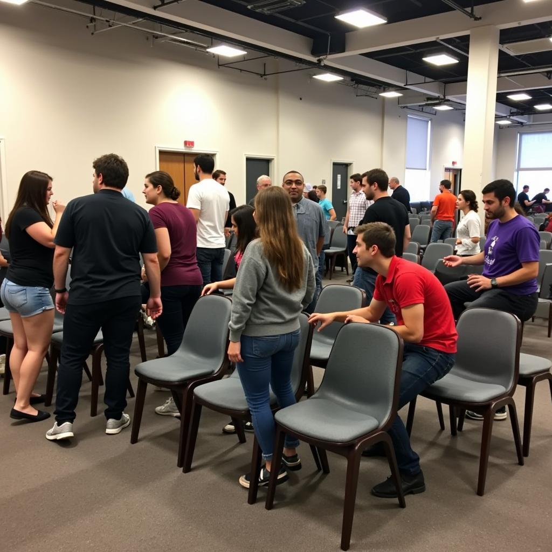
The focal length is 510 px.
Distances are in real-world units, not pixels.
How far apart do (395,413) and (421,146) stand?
48.6 feet

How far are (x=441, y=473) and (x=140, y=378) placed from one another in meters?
1.62

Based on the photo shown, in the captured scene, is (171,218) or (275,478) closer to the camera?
(275,478)

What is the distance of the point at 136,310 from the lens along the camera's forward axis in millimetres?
2881

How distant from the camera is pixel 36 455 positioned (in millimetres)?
2715

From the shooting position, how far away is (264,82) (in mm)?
10281

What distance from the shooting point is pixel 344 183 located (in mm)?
12883

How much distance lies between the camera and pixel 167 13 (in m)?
6.67

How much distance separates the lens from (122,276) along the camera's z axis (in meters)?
2.76

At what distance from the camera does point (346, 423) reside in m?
2.09

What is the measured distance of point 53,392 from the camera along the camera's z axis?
11.2 feet

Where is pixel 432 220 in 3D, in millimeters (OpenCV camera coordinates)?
(3122, -1116, 10297)

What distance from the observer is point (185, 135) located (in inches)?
351

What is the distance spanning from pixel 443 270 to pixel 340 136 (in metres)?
8.28

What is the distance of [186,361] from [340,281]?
5020 mm

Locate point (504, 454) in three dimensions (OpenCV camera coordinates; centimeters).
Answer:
(121, 94, 272)

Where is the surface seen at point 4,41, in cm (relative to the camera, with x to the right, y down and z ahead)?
(-349, -301, 660)

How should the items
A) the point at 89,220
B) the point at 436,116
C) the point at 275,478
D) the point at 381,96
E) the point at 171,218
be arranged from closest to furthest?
the point at 275,478 < the point at 89,220 < the point at 171,218 < the point at 381,96 < the point at 436,116

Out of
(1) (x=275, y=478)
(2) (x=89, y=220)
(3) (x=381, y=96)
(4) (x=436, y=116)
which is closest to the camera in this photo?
(1) (x=275, y=478)

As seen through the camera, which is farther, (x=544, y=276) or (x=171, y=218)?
(x=544, y=276)

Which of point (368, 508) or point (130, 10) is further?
point (130, 10)

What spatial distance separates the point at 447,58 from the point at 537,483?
8.40m

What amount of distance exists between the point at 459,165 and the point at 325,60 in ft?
31.9
